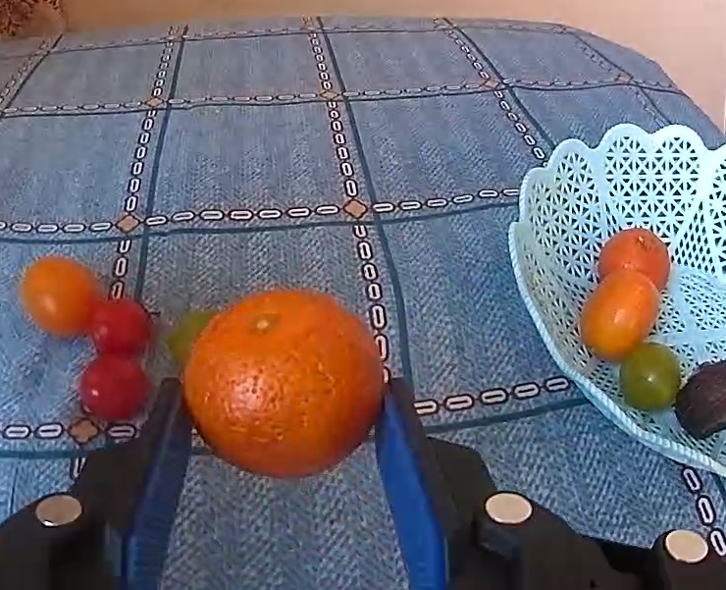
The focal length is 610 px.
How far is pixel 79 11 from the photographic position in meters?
0.990

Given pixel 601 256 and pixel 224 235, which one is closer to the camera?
pixel 601 256

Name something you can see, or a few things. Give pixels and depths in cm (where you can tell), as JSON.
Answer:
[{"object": "dark avocado", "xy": [717, 396], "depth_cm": 21.8}, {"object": "table", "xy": [285, 114], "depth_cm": 39.5}, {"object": "small green fruit", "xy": [188, 332]}, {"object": "small orange fruit", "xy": [56, 295], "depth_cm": 24.3}]

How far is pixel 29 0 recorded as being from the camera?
0.894m

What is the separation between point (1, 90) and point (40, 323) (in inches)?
10.68

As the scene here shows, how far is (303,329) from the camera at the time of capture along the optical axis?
11.1cm

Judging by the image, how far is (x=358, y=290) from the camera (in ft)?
0.965

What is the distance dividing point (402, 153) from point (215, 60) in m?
0.194

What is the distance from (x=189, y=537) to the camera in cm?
20.5

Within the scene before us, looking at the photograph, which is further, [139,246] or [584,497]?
[139,246]

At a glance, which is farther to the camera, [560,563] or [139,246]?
[139,246]

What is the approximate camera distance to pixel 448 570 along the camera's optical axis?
75 mm

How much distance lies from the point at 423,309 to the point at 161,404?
0.635 ft

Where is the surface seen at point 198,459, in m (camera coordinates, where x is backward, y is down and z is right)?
(-0.228, 0.066, -0.064)

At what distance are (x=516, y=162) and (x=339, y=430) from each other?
0.297 meters

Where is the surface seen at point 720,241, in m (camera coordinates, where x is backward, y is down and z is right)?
(-0.309, -0.027, 0.212)

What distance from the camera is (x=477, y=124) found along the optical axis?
0.398 metres

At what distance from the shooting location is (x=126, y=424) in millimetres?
234
